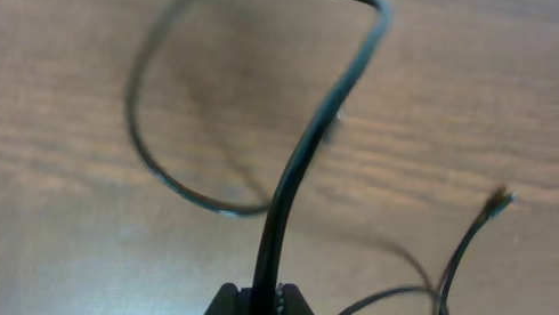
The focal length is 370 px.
Operator: Which object, point (53,292) or point (298,5), has more distance to the camera? Tell me briefly.
Robot: Point (298,5) is deeper.
Operator: does point (544,220) exceed 28 centimeters in distance from the camera
Robot: yes
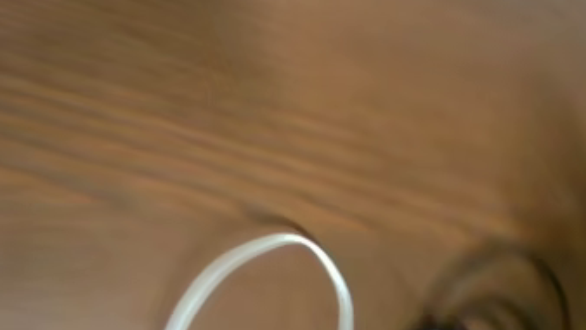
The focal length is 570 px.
Operator: Which object, point (581,30) or point (65,92), has more distance to the camera? Tell me briefly.
Robot: Point (581,30) is deeper.
Operator: does point (553,99) exceed 31 centimeters in distance from the camera
Robot: yes
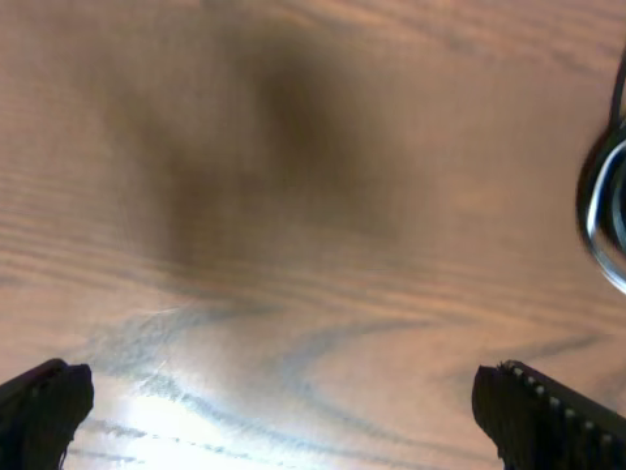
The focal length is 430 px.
Operator: Which object, point (586,167) or point (609,436), has more distance to the camera? Tell me briefly.
Robot: Point (586,167) is deeper.
Operator: does point (377,197) exceed 60 centimeters in distance from the camera
Robot: no
